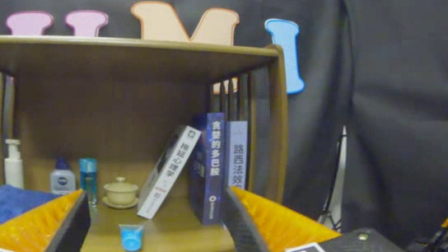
The range from the camera to the wooden countertop at (x=172, y=239) is 457 millimetres.
The distance between the camera and the spot at (x=267, y=29) comes out to 899 millimetres.
In this image, the spot at (x=84, y=100) is behind the spot at (x=53, y=222) by roughly 516 millimetres.
The spot at (x=153, y=132) sits 690 millimetres from the camera.
The distance between the lens and the spot at (x=273, y=56) is 456 millimetres.
The segment joining the wooden countertop at (x=172, y=239) and the spot at (x=104, y=64) has a length of 401 millimetres.
